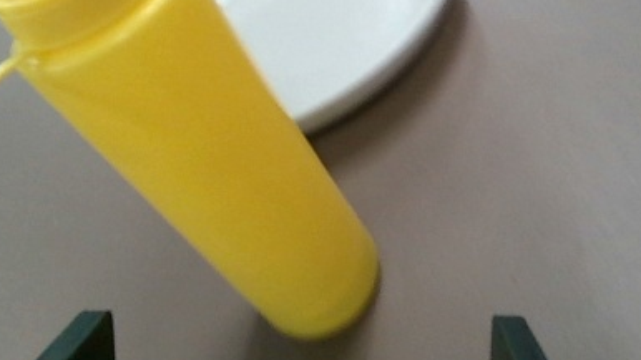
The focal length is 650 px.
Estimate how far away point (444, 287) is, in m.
0.22
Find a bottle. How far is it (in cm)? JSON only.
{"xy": [127, 43], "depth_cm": 13.5}
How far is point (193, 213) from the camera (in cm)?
17.2
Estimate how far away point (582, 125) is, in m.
0.24
